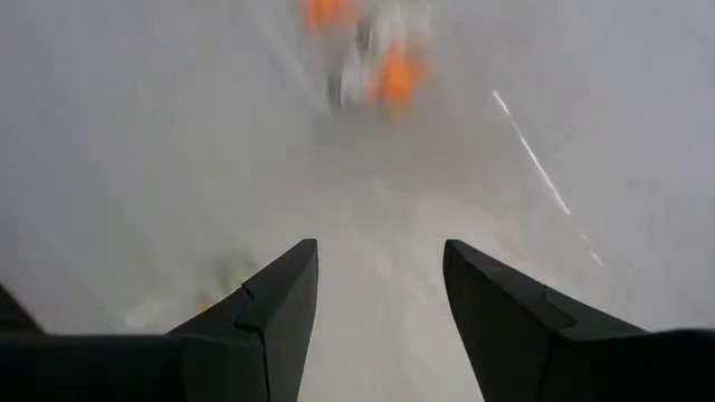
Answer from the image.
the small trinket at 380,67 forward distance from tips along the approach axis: 7.4 centimeters.
